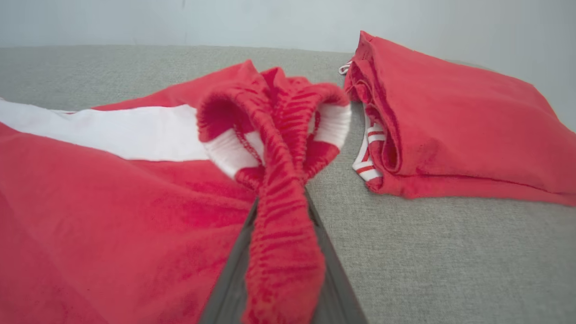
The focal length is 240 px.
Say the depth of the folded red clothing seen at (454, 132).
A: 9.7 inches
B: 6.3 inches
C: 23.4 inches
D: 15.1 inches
B

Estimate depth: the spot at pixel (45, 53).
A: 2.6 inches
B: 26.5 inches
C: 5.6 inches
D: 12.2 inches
D

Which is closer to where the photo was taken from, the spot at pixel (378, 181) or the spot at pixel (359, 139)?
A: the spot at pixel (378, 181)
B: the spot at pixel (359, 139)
A

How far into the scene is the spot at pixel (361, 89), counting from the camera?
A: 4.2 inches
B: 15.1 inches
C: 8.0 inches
C

